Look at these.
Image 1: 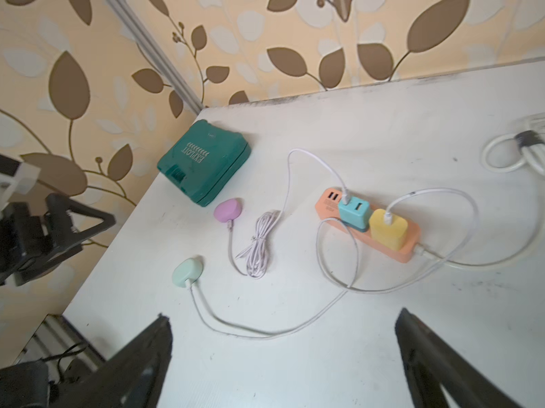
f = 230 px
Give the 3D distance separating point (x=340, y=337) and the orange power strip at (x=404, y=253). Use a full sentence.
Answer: The distance separating point (x=340, y=337) and the orange power strip at (x=404, y=253) is roughly 13.6 centimetres.
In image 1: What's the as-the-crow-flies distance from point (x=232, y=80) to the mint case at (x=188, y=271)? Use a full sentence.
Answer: The 3D distance between point (x=232, y=80) and the mint case at (x=188, y=271) comes to 53.5 centimetres.
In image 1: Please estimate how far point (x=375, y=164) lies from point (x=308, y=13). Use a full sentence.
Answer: Measured in 3D, the distance from point (x=375, y=164) to point (x=308, y=13) is 34.5 centimetres.
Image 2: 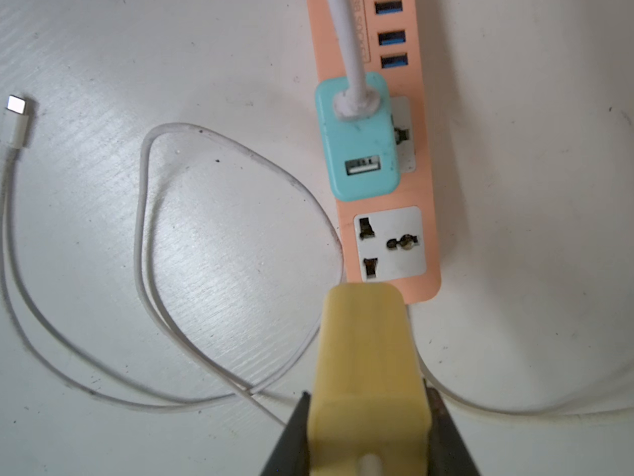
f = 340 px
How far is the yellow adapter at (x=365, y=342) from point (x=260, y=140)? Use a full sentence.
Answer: As the crow flies, the yellow adapter at (x=365, y=342) to point (x=260, y=140) is 13.6 centimetres.
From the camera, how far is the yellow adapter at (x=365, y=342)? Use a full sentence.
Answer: The yellow adapter at (x=365, y=342) appears at a camera distance of 8.5 centimetres.
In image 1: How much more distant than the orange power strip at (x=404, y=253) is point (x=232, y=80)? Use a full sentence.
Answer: Point (x=232, y=80) is farther from the camera than the orange power strip at (x=404, y=253) by 40.2 centimetres.
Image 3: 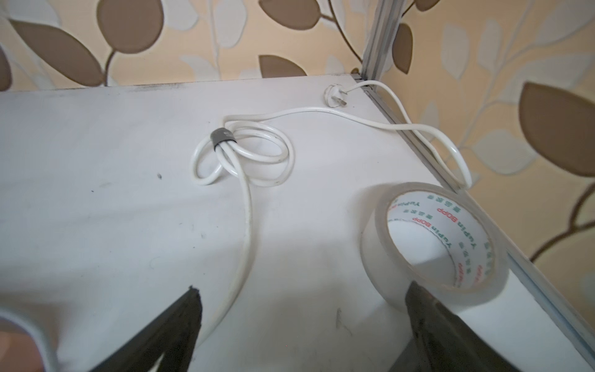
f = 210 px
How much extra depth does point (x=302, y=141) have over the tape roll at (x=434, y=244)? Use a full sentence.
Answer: The depth gap between the tape roll at (x=434, y=244) and the farther point (x=302, y=141) is 8.7 centimetres.
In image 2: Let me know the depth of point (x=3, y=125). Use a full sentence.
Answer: The depth of point (x=3, y=125) is 19.8 centimetres.
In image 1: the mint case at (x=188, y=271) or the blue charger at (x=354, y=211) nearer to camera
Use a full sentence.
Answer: In the comparison between the mint case at (x=188, y=271) and the blue charger at (x=354, y=211), the closer to the camera is the blue charger.
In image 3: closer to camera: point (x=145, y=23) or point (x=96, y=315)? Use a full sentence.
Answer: Between point (x=145, y=23) and point (x=96, y=315), the one that comes first in depth is point (x=96, y=315).
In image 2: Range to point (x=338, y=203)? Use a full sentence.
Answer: Relative to the camera, point (x=338, y=203) sits at a depth of 16.6 centimetres.
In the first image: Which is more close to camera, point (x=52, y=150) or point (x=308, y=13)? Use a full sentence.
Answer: Of the two, point (x=52, y=150) and point (x=308, y=13), the one nearest the camera is point (x=308, y=13).
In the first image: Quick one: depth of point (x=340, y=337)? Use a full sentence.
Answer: Relative to the camera, point (x=340, y=337) sits at a depth of 30.8 centimetres.
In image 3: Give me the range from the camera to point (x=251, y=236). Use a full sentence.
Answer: From the lens, point (x=251, y=236) is about 19.5 centimetres away.
